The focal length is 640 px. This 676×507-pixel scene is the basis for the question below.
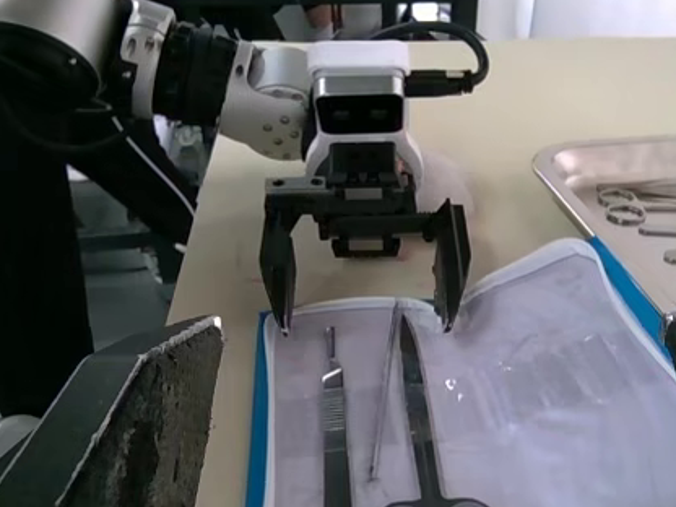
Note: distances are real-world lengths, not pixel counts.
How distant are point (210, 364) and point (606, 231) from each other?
1.090 ft

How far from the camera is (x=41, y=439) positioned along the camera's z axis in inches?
2.44

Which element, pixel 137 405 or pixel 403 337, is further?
pixel 403 337

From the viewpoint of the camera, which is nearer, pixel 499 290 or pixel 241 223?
pixel 499 290

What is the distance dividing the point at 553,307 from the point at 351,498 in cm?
13.6

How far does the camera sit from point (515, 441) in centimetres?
24.0

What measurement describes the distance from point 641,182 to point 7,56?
409mm

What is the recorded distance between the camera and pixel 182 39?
1.303ft

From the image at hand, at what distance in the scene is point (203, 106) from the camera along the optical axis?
1.332 ft

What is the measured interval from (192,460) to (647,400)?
0.719 ft

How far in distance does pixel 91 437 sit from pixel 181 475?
2.2 centimetres

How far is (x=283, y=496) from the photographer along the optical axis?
0.757 feet

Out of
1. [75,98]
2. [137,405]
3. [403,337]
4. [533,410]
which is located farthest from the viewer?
[75,98]

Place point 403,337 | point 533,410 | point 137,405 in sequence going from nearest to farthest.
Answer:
point 137,405
point 533,410
point 403,337

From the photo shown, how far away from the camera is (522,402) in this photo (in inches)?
10.07

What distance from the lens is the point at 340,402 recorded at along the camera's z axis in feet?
0.872

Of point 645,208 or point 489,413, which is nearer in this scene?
point 489,413

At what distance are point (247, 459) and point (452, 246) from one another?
14.0 centimetres

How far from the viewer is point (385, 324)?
310mm

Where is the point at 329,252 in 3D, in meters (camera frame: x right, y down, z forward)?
(-0.005, 0.000, 0.374)

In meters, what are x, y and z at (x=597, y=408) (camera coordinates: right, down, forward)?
(0.105, 0.063, 0.247)

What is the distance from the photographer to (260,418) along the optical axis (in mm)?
264

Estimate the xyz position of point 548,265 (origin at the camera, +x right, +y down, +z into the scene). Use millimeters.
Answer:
(106, 6, 316)
